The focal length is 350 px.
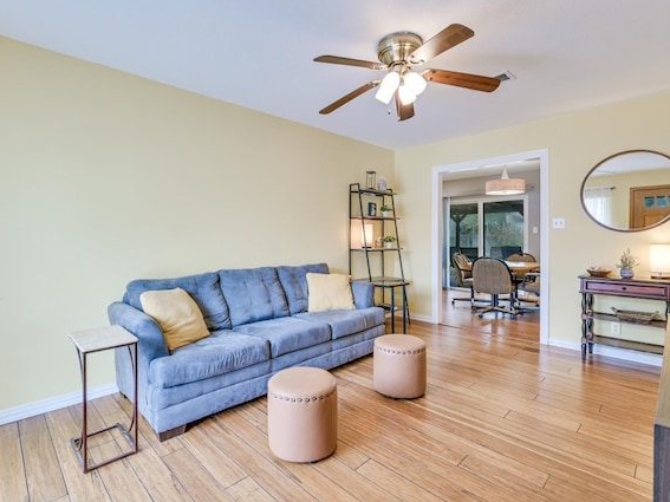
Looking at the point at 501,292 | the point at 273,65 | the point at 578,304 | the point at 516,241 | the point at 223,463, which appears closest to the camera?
the point at 223,463

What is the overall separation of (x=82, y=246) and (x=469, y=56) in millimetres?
3135

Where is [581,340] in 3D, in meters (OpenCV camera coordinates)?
(2.48, 0.90, 3.61)

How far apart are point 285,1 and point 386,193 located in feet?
10.8

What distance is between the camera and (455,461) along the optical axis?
195 cm

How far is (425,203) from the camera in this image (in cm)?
502

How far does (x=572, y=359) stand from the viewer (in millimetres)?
3547

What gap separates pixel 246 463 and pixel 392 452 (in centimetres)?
81

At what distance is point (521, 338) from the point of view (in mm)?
4295

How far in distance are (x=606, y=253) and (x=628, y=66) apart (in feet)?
5.91

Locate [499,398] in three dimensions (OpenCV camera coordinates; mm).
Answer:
(1229, 1102, 2695)

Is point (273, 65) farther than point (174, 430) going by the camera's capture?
Yes

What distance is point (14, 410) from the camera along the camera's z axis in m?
2.31

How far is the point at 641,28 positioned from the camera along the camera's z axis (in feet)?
7.10

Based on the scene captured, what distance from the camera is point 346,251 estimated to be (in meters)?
4.69

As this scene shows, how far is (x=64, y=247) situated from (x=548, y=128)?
4740 millimetres

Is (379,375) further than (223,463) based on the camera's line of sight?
Yes

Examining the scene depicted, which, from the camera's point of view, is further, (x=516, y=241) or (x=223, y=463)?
(x=516, y=241)

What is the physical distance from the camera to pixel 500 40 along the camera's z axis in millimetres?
2293

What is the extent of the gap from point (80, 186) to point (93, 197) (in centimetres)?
11

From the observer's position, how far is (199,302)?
293 centimetres

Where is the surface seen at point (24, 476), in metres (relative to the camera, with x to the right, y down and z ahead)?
(-1.59, 1.15, 1.80)

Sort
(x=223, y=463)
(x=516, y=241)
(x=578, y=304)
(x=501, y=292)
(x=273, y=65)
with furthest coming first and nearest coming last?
(x=516, y=241) → (x=501, y=292) → (x=578, y=304) → (x=273, y=65) → (x=223, y=463)
